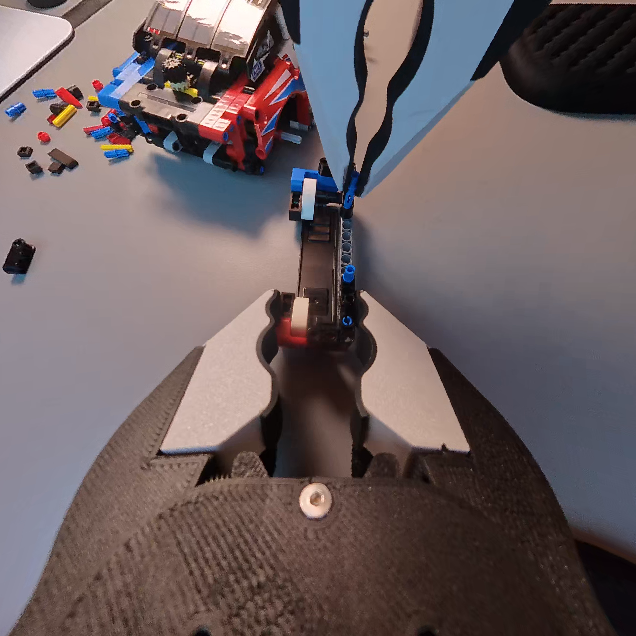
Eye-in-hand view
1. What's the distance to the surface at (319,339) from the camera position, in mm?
That's 128 mm.
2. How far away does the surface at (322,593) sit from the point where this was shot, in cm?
Looks like 4.0 cm.
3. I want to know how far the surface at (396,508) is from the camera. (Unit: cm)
Maybe 4.9 cm.
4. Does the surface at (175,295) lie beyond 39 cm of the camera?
No.
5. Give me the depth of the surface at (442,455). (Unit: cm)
That's 6.2 cm.
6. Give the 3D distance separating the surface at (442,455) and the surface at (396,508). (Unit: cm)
Close to 2.0 cm.
